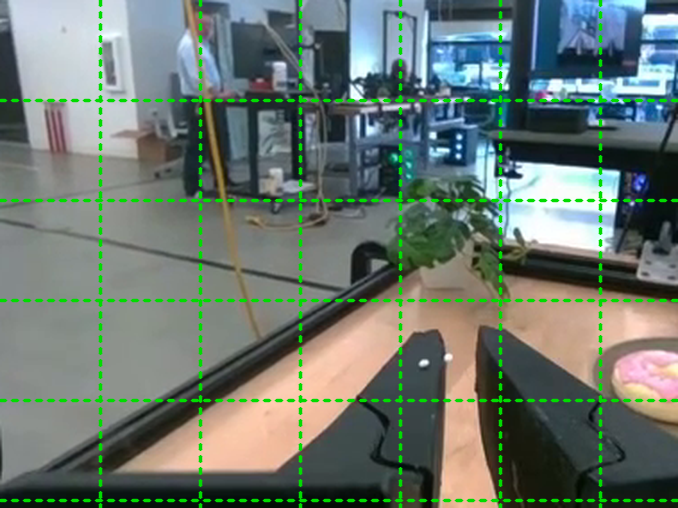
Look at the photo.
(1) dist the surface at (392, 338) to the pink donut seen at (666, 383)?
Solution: 0.25 meters
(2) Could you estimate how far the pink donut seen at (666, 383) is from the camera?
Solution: 0.41 meters
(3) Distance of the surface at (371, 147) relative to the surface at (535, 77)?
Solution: 3.23 meters
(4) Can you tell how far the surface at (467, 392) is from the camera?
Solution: 0.47 meters
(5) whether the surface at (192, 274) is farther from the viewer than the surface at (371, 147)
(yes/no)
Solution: no
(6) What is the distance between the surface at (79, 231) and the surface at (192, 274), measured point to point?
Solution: 1.24 meters
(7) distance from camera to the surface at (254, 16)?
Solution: 4.94 meters
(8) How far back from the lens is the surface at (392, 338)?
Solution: 0.58 meters
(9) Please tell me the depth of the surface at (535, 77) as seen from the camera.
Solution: 1.15 meters
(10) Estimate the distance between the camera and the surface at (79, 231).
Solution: 3.86 meters
